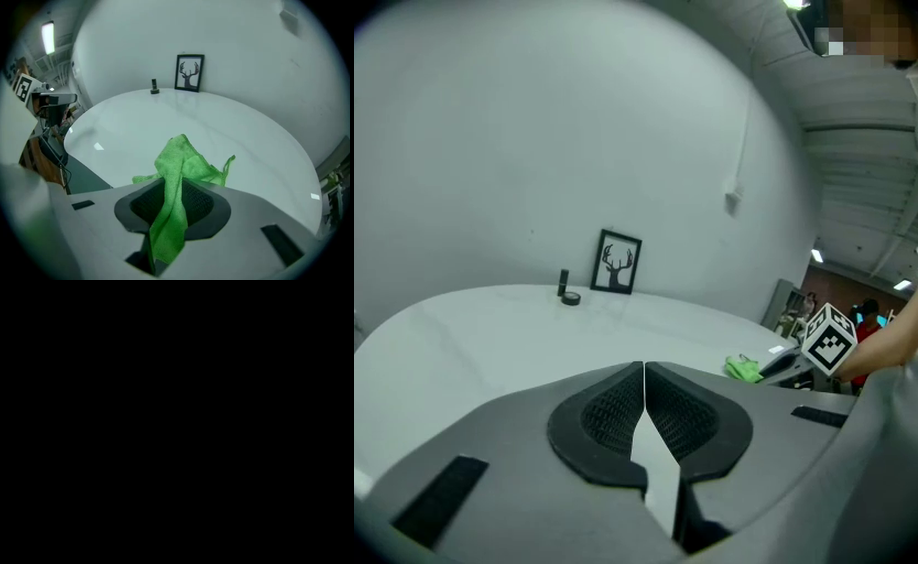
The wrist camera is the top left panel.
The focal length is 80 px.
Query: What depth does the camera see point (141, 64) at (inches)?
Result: 18.4 in, roughly.
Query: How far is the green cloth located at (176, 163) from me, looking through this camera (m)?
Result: 0.114 m from the camera.
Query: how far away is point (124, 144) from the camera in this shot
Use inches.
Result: Estimated at 6.5 in.
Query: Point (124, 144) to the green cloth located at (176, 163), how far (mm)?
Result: It's about 127 mm.
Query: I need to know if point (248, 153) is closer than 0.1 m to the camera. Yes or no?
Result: no
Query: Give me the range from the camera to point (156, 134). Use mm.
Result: Point (156, 134) sits about 186 mm away.
